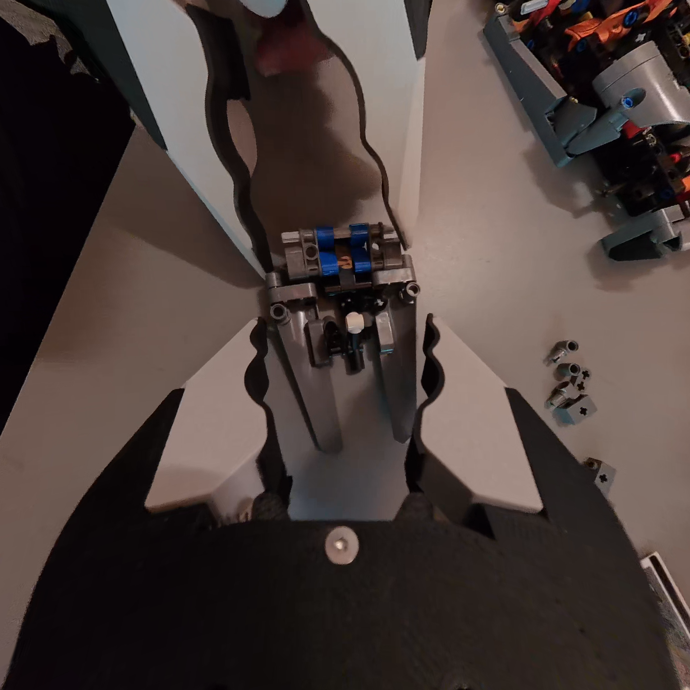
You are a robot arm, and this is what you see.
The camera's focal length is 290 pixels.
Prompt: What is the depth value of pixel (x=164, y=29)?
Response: The image puts pixel (x=164, y=29) at a depth of 87 mm.

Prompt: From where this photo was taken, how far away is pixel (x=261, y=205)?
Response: The distance between the camera and pixel (x=261, y=205) comes out to 161 mm.

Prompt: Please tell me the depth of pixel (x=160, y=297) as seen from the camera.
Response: The distance between the camera and pixel (x=160, y=297) comes out to 151 mm.

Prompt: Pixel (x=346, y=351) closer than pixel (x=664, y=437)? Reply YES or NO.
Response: YES

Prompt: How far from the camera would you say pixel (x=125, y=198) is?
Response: The estimated depth of pixel (x=125, y=198) from the camera is 154 mm.

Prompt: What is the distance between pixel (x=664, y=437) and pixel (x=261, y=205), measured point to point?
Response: The vector from pixel (x=664, y=437) to pixel (x=261, y=205) has a length of 268 mm.

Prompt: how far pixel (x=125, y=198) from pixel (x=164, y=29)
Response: Pixel (x=164, y=29) lies at a distance from pixel (x=125, y=198) of about 93 mm.

